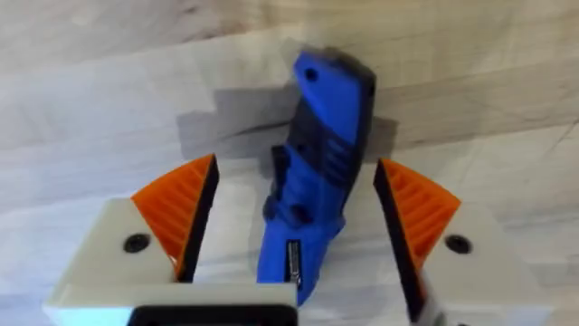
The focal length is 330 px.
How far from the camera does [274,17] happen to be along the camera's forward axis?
18.7cm

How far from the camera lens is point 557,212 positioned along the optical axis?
26.8cm

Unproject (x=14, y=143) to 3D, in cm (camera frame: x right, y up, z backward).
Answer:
(-19.1, 1.0, -22.6)

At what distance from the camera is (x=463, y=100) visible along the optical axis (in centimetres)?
21.6

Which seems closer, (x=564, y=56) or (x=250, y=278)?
(x=564, y=56)

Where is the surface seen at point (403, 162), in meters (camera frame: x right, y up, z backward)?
(0.079, -0.003, -0.241)

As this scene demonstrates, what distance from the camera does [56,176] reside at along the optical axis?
24.1 cm

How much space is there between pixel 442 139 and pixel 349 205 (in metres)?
0.083

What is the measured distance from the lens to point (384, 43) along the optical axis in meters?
0.196

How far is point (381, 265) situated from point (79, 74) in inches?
10.79

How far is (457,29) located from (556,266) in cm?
25.2

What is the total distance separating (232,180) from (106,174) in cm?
9.1

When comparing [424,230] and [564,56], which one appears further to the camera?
[564,56]

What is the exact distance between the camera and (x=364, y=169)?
0.799ft

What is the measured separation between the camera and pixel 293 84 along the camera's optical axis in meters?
0.208

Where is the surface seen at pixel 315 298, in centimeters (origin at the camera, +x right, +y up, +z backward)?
(2.1, -13.6, -32.1)

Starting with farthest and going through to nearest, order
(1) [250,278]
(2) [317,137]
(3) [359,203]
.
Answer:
1. (1) [250,278]
2. (3) [359,203]
3. (2) [317,137]

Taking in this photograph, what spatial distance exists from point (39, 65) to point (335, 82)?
0.177m

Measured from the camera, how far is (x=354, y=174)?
200mm

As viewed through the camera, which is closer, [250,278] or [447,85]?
[447,85]

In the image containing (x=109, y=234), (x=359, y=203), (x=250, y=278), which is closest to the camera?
(x=109, y=234)

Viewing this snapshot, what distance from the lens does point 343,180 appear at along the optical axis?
0.198m

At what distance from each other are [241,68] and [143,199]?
0.324 feet
